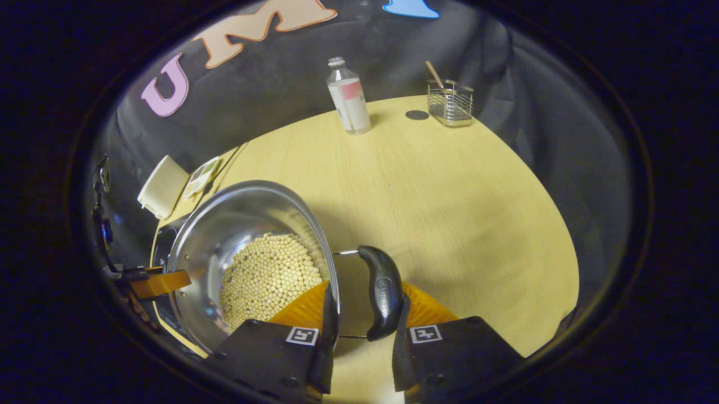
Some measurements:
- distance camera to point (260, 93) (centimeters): 31.9
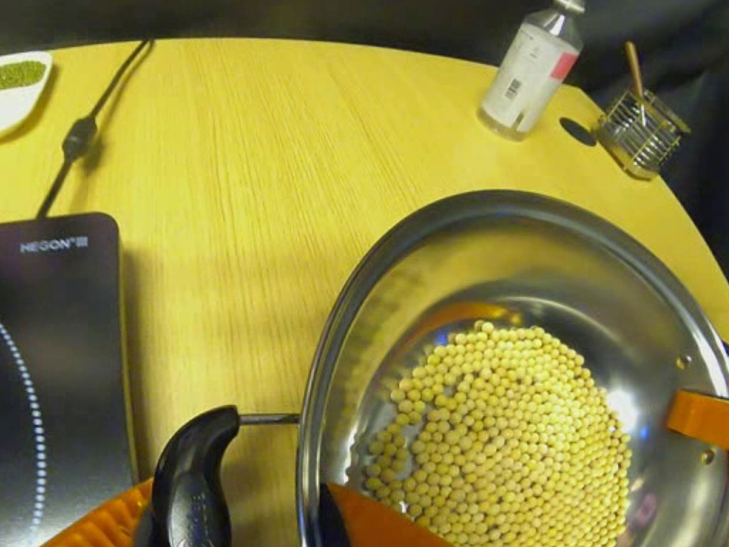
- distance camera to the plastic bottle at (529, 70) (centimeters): 35.6
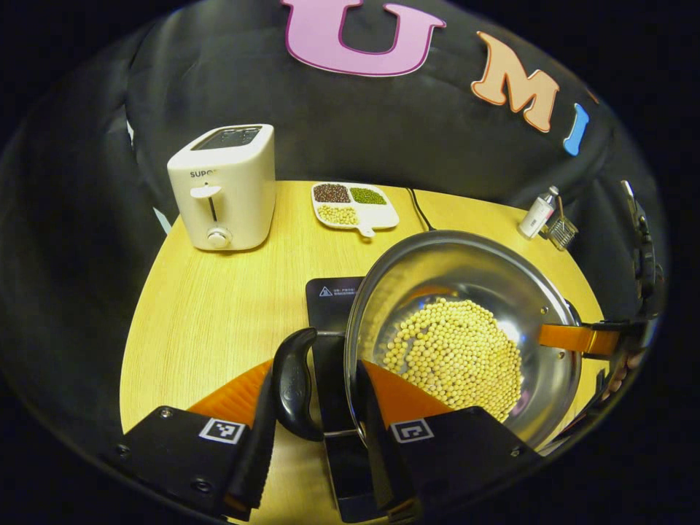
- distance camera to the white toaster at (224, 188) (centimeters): 22.7
